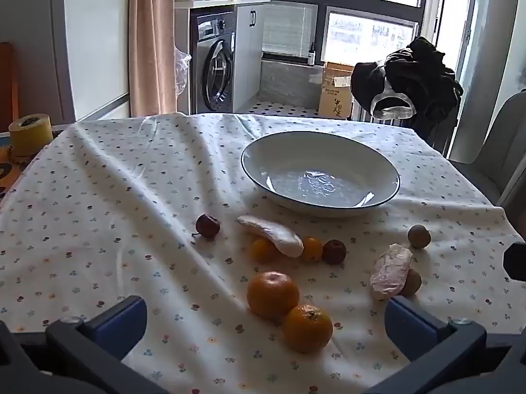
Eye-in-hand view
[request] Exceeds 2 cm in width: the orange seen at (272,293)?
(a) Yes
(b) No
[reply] a
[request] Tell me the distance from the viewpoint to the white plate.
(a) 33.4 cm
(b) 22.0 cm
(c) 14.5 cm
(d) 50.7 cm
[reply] d
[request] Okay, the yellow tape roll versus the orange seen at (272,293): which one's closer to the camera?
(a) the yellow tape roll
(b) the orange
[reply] b
